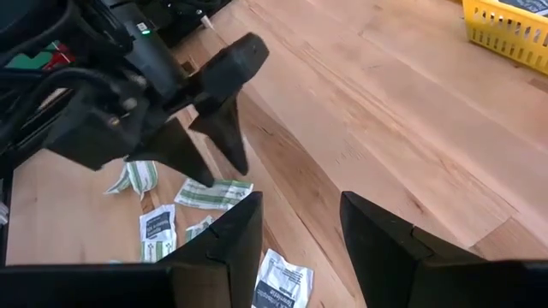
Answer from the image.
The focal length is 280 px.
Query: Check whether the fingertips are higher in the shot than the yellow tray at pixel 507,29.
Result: no
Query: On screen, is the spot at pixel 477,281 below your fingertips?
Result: yes
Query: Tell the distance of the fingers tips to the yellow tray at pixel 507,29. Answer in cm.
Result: roughly 23.5 centimetres
